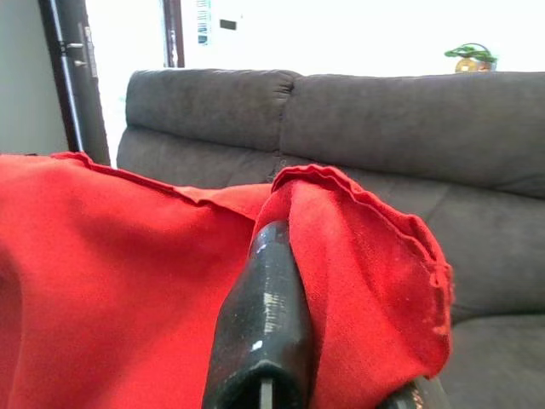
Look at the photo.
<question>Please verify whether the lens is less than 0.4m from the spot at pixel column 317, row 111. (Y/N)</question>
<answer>N</answer>
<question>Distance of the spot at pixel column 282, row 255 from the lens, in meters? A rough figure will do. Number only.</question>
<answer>0.07</answer>
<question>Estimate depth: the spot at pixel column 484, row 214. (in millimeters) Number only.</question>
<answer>656</answer>
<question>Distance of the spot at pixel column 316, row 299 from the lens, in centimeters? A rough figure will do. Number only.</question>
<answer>6</answer>
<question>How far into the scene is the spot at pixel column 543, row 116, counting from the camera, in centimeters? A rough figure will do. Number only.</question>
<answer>60</answer>
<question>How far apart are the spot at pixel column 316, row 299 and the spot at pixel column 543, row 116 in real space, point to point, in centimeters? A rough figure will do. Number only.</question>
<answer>73</answer>
